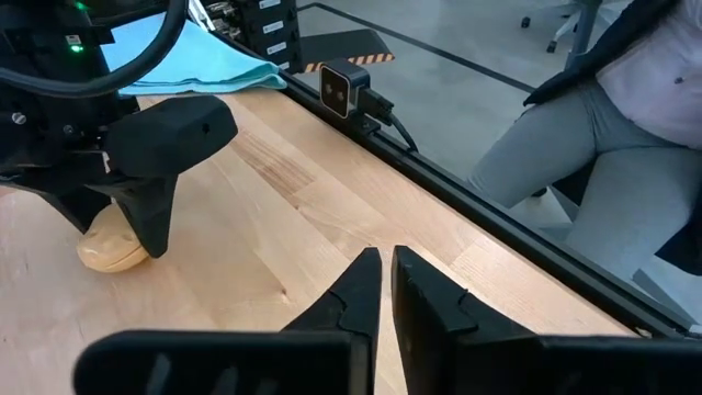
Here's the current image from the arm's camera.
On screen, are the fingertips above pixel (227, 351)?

yes

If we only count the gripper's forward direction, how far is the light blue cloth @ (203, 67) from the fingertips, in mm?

375

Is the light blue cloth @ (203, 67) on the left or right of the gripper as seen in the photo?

left

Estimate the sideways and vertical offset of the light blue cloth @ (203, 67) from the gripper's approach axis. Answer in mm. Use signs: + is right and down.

[-200, -62]

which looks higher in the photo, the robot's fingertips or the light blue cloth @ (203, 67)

the light blue cloth @ (203, 67)

